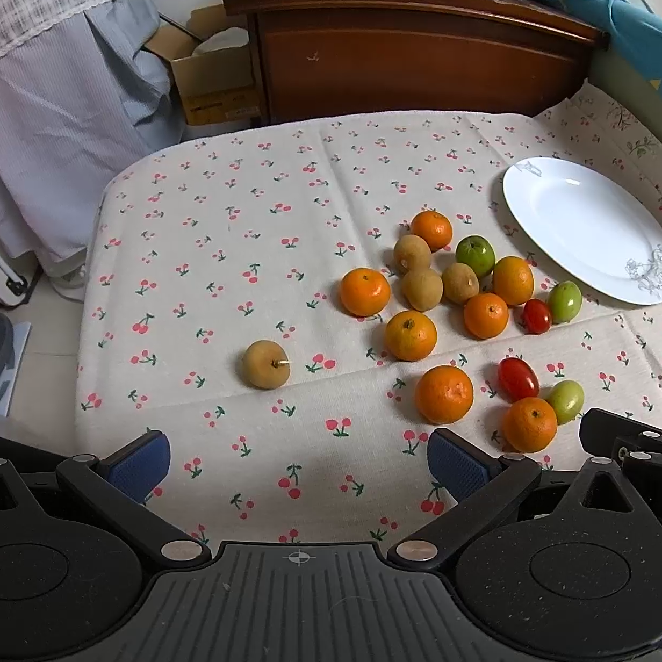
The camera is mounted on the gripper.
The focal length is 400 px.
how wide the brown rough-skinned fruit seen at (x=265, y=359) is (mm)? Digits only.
27

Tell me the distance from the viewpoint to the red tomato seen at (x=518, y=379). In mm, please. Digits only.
213

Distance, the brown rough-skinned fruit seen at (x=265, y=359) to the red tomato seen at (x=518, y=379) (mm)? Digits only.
151

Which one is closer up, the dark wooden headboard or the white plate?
white plate

